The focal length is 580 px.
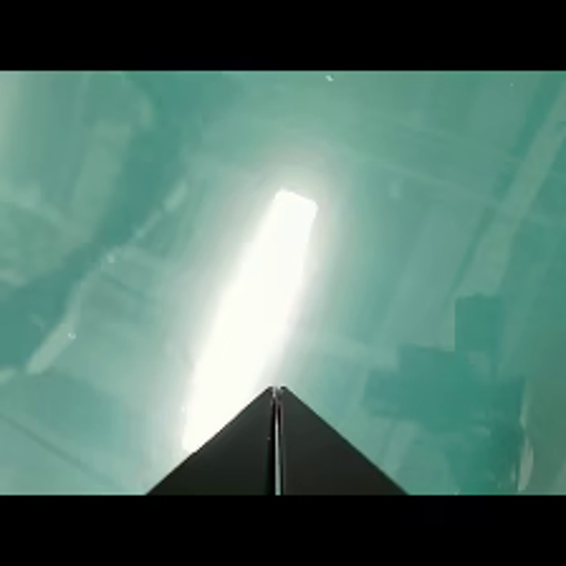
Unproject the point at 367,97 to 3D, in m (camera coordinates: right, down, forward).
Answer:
(0.062, -0.110, 0.294)

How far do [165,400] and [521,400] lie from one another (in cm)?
18.6

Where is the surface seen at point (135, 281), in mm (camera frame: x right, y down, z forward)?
(-65, -19, 339)

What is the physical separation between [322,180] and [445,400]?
127 mm

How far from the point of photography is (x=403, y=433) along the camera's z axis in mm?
289

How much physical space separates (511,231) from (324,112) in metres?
0.110

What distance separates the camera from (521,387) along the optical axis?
271 millimetres

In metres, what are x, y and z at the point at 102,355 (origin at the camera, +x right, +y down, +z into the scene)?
(-0.086, 0.024, 0.347)

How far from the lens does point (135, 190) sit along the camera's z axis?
338 mm

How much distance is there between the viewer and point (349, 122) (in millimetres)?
297

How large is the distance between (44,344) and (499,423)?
26.2 centimetres

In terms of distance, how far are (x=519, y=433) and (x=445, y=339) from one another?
5.4 cm

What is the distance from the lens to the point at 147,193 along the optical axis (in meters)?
0.336

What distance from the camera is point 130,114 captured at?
0.339m

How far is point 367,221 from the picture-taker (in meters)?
0.294

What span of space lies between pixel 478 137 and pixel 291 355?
0.460 feet

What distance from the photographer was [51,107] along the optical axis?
0.357 meters

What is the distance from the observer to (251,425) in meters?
0.138
